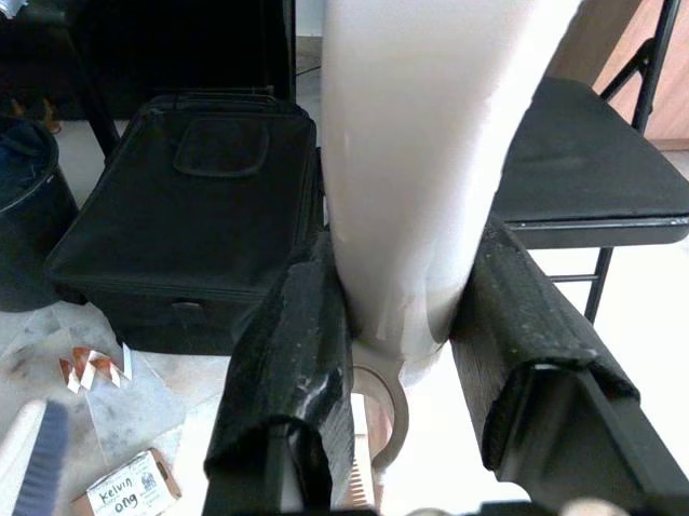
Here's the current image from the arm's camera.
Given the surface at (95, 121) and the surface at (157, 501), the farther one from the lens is the surface at (95, 121).
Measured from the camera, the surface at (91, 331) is 33 inches away.
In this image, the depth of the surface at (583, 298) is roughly 38 inches.
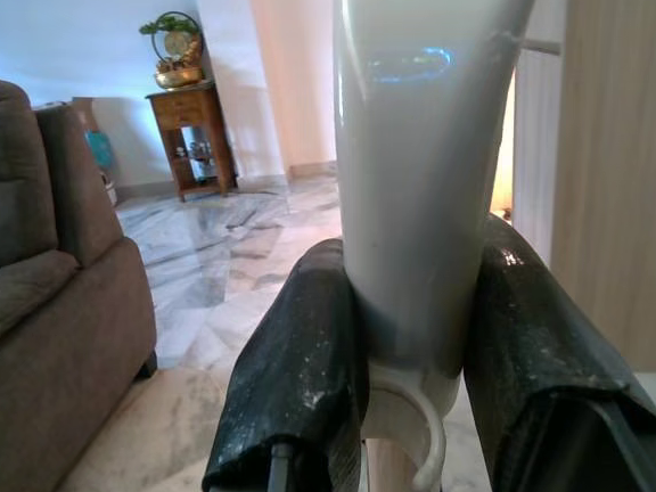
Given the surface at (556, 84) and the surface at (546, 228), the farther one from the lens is the surface at (546, 228).
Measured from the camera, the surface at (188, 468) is 43 inches away.
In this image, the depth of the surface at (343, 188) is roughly 3 inches.
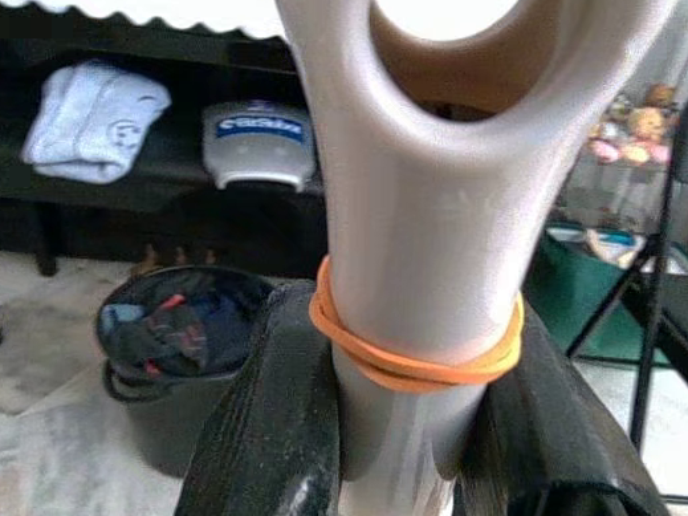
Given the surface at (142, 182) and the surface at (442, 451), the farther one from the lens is the surface at (142, 182).
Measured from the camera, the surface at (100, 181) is 32 inches away.
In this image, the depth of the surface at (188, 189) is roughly 33 inches.
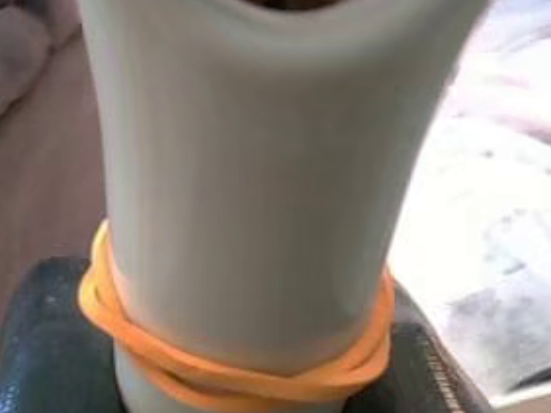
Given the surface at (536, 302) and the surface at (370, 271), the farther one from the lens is the surface at (536, 302).
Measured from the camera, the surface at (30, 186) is 36 inches away.
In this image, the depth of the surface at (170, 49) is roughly 2 inches.
